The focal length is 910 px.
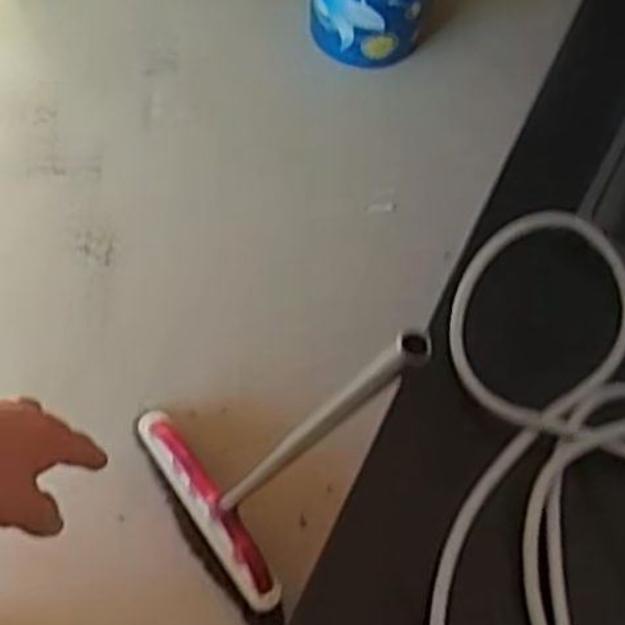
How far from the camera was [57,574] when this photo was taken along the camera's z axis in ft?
3.844

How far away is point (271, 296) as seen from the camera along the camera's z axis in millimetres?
1449

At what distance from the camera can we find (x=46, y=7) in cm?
167.3

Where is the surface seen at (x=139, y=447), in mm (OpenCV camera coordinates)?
(-227, 175, 1196)

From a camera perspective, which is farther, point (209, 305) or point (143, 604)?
point (209, 305)

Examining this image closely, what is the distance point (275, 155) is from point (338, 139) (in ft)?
0.392

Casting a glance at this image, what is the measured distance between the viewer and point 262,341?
4.665 feet

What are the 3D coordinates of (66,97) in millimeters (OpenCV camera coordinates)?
(-430, -376, 1545)

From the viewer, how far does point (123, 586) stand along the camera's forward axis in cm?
117.2

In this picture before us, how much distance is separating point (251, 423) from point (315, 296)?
0.895ft

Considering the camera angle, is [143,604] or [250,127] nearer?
[143,604]

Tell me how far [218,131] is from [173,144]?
3.17 inches

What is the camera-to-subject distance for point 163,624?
115.9cm

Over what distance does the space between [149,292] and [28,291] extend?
216 millimetres

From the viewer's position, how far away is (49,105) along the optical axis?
1.538m

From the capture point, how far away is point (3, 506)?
0.438 metres

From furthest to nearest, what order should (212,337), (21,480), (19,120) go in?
(19,120) > (212,337) > (21,480)

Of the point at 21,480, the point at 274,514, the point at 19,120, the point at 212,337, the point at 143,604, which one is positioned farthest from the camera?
the point at 19,120

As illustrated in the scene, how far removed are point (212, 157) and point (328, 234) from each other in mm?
232

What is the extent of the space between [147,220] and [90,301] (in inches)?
6.27

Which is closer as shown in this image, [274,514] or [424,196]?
[274,514]

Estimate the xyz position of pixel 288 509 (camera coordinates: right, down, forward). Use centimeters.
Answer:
(-2.7, 21.1, 100.4)

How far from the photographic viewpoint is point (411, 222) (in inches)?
58.05
